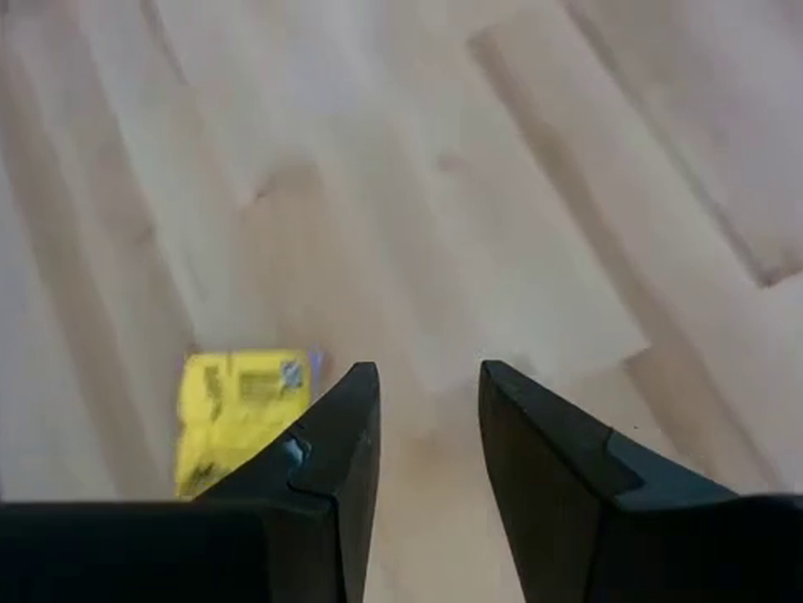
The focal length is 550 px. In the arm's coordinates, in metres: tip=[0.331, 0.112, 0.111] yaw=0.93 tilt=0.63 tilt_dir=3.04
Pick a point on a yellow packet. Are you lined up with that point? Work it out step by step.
Yellow packet: at (246, 387)
Spot straight below the gripper: (519, 392)
Offset right in the image ~ -0.118 m
Offset up in the image ~ 0.002 m
Image right, in the arm's axes = (cos(yaw), sin(yaw)) = (cos(0.93), sin(0.93)) = (0.598, 0.802)
Image up, in the arm's axes = (-sin(yaw), cos(yaw)) = (-0.802, 0.598)
Move = offset right * image right + offset up * image up = -0.118 * (0.598, 0.802) + 0.002 * (-0.802, 0.598) = (-0.072, -0.093) m
New position = tip + move = (0.331, 0.112) + (-0.072, -0.093) = (0.259, 0.019) m
Length of the move = sqrt((-0.072)**2 + (-0.093)**2) = 0.118 m
Lined up (within 0.02 m)? 0.118 >= 0.02, so no
